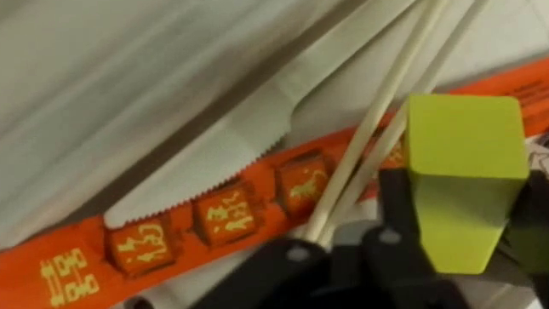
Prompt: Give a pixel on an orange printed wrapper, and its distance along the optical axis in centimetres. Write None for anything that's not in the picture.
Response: <265, 190>, 20.1 cm

